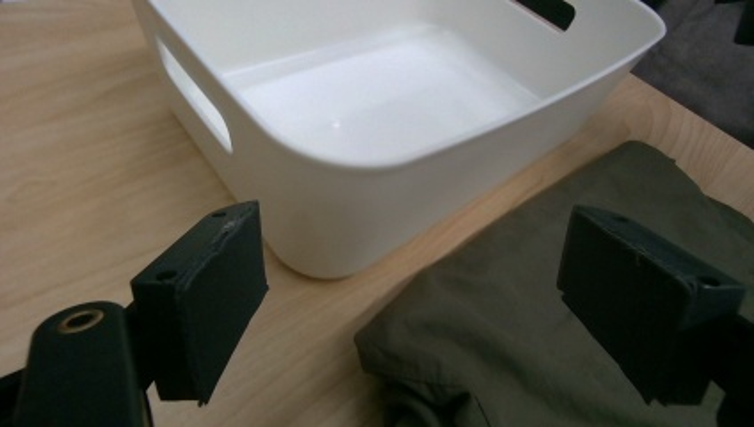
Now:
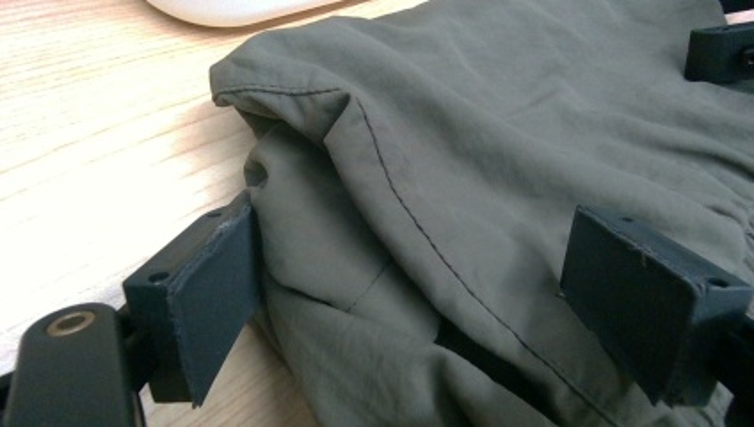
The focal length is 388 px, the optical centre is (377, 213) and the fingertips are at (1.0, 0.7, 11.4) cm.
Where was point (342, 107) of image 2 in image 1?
[464, 400]
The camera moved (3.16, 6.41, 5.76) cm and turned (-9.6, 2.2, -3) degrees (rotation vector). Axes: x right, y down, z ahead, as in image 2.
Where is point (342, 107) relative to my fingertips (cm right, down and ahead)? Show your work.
In image 1: (464, 400)
Lens distortion: small
Corrected for the turn = (464, 400) rotated by (9.6, -2.2, 3) degrees = (436, 328)
Disparity in y = 328 - 107 = 221 px
Pixels from centre = 328 - 213 = 115 px
Depth = (focal length · move down - pixels from centre · move ahead) / disparity = (388 · 6.41 - 115 · 5.76) / 221 = (2487.08 - 662.4) / 221 = 1824.68 / 221 = 8.3 cm
Right of the camera = (x - centre x) · depth / focal length = (342 - 377) · 8.3 / 388 = -0.7 cm
Down from the camera = (y - centre y) · depth / focal length = (107 - 213) · 8.3 / 388 = -2.3 cm
Offset = (right, down, depth) - fingertips = (-0.7, -2.3, 8.3) - (1.0, 0.7, 11.4) = (-1.7, -3.0, -3.1) cm
Would closing now pinch that exact spot? no
